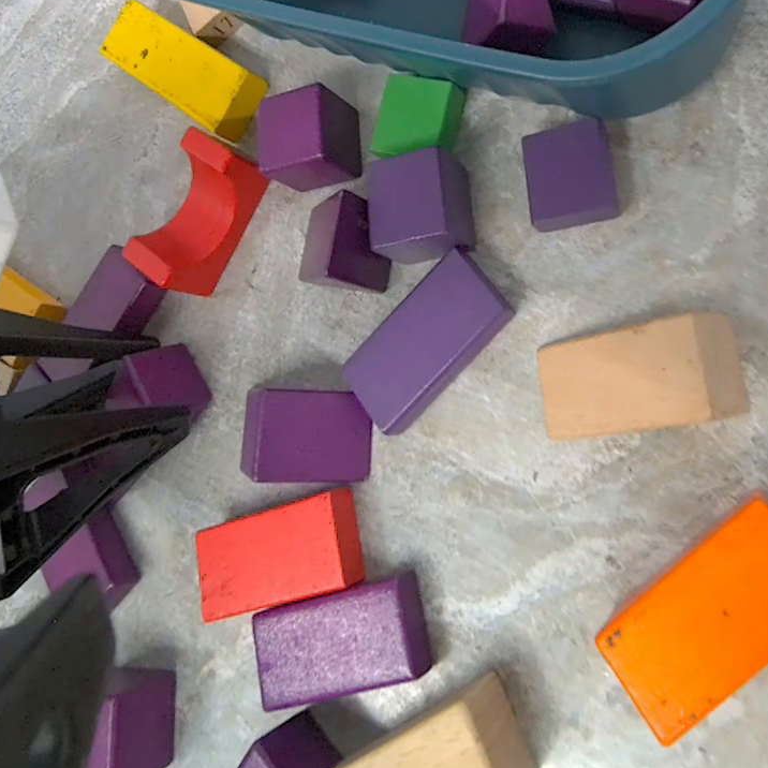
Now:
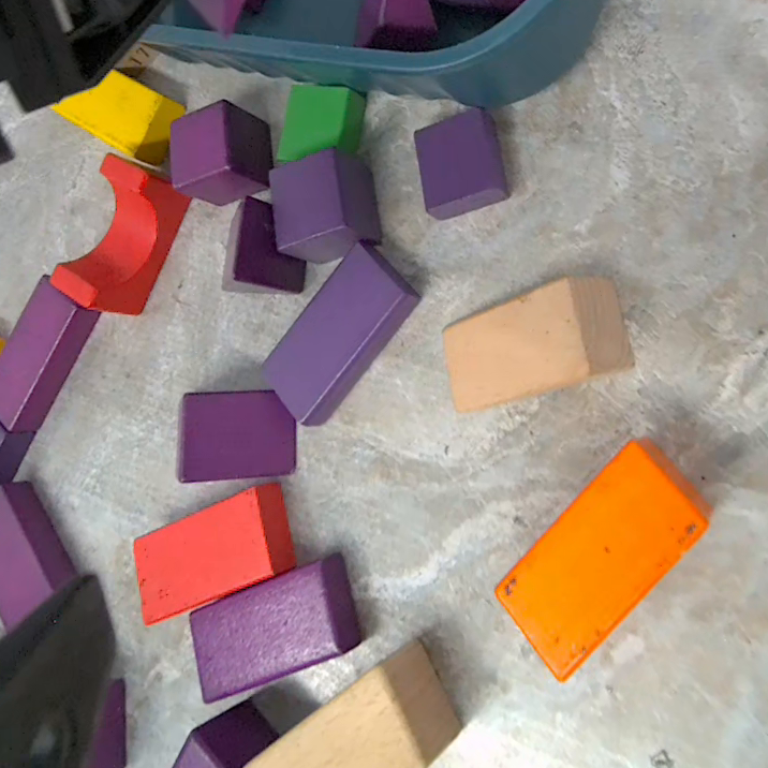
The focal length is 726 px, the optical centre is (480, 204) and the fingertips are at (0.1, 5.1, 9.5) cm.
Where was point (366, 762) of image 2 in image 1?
out of view
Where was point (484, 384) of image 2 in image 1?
[584, 413]
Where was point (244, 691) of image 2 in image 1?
[306, 703]
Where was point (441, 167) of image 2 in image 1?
[550, 179]
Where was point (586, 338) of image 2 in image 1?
[708, 382]
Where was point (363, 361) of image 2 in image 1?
[452, 373]
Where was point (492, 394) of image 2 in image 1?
[593, 424]
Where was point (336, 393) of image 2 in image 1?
[420, 403]
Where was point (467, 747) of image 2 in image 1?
out of view
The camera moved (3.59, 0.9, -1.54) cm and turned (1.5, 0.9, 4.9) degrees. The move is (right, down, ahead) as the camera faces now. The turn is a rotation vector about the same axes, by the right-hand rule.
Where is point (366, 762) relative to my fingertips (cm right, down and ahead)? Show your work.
Same point in image 1: out of view, so can't triangulate
Estimated depth ~ 22.5 cm
Right of the camera ~ -3.5 cm
Down from the camera ~ 16.2 cm
Offset = (right, down, depth) - fingertips = (-3.5, 16.2, 22.5) - (0.1, 5.1, 9.5) = (-3.6, 11.1, 13.0) cm
Between the fingers? no
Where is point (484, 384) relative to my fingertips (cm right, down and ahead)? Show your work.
Same point in image 1: (584, 413)
Lens distortion: small
Without the rotation = (584, 413) rotated by (-1.5, -0.9, -4.9) degrees = (592, 424)
Parallax in x = 592 - 484 = 108 px
Pixels from centre = 592 - 480 = 112 px
Depth = (focal length * move right - pixels from centre * move ahead) / parallax = (726 * 3.59 - 112 * (-1.54)) / 108 = (2606.34 - (-172.48)) / 108 = 2778.82 / 108 = 25.7 cm
Right of the camera ~ 0.1 cm
Down from the camera ~ 6.0 cm
Offset = (right, down, depth) - fingertips = (0.1, 6.0, 25.7) - (0.1, 5.1, 9.5) = (0.0, 0.9, 16.2) cm
Between the fingers? no
